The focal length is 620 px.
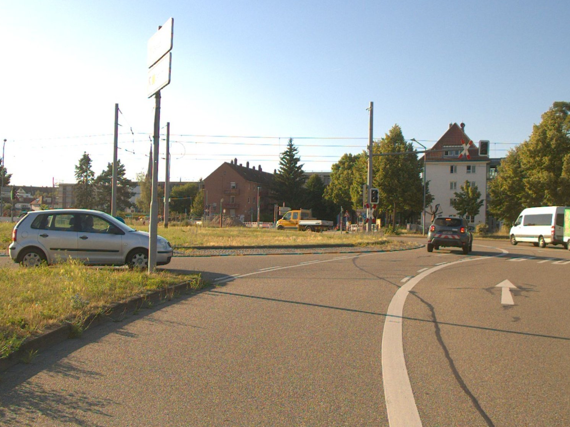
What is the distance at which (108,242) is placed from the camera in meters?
14.5

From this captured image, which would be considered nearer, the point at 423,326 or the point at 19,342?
the point at 19,342

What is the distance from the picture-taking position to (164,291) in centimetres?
1059

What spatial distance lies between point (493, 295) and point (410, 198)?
57.8 meters

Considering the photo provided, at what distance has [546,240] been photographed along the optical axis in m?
40.8

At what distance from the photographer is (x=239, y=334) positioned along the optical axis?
7658 millimetres

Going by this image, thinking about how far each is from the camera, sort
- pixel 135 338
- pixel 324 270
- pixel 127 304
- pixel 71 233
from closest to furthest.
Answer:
1. pixel 135 338
2. pixel 127 304
3. pixel 71 233
4. pixel 324 270

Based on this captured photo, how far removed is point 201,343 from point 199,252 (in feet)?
46.3

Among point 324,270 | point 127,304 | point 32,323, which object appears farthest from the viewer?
point 324,270

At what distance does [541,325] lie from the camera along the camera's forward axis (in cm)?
966

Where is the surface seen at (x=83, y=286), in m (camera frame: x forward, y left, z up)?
(9.21, 3.05, -1.05)

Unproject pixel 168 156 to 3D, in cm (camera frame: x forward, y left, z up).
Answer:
(5213, 995, 460)

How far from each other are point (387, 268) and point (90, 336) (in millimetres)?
12684

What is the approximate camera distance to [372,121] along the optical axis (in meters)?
41.0

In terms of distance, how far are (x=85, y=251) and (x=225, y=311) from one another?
6.30 metres

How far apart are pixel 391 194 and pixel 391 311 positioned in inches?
2427

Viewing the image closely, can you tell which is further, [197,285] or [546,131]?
[546,131]

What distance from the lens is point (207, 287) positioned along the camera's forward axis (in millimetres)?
12226

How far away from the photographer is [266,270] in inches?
638

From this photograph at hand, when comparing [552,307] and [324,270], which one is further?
[324,270]

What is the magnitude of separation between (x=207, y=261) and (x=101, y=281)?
943cm

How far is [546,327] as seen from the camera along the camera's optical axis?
9503 mm

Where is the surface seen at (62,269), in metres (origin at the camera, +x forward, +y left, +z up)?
(11.51, 4.20, -1.00)
